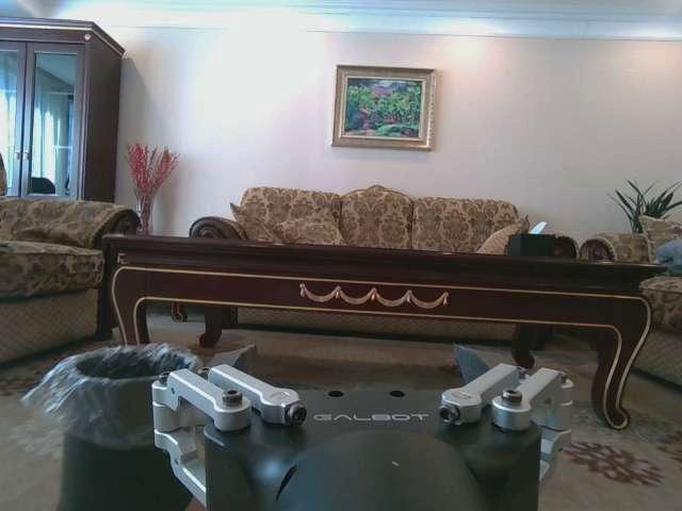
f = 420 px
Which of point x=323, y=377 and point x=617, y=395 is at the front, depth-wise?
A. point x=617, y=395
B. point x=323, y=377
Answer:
A.
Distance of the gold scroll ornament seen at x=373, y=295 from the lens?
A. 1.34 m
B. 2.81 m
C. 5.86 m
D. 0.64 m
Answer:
A.
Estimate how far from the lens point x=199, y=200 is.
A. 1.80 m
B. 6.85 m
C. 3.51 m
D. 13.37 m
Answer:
C.
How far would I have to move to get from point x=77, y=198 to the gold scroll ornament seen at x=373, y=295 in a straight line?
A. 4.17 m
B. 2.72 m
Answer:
B.
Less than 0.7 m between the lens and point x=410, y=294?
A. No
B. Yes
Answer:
A.
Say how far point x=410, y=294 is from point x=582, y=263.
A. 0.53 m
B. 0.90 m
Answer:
A.
